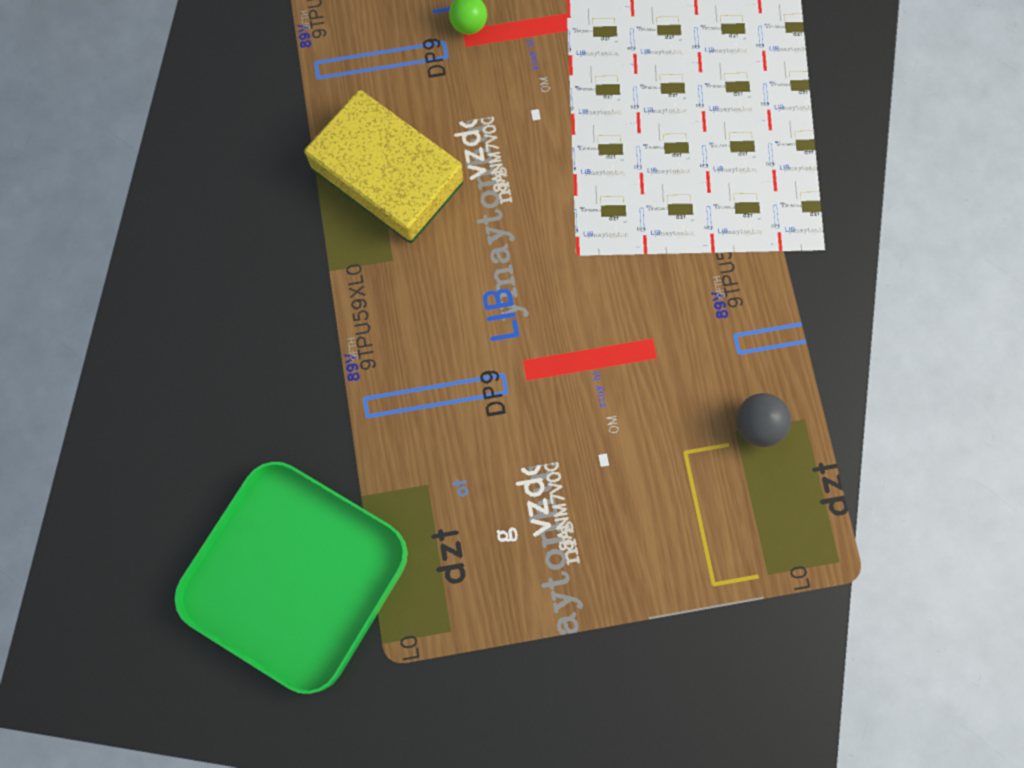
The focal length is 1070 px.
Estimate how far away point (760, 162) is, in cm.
92.8
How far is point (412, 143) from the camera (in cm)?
89.4
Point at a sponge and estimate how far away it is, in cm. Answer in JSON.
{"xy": [385, 166], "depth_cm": 88.9}
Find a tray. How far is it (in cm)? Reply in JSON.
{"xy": [291, 577], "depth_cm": 84.3}
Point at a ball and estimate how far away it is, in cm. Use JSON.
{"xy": [763, 420], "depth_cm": 83.1}
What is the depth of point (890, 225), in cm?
169.0
